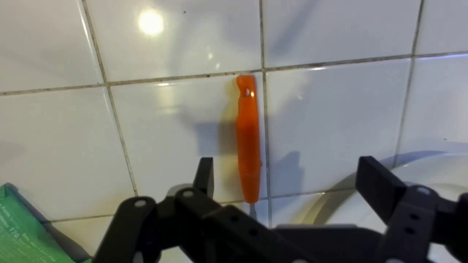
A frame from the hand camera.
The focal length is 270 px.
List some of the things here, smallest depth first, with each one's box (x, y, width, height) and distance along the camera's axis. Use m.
- orange handled utensil: [236, 75, 26, 142], 0.202 m
- white plate: [327, 154, 141, 109], 0.214 m
- green plastic packet: [0, 185, 75, 78], 0.216 m

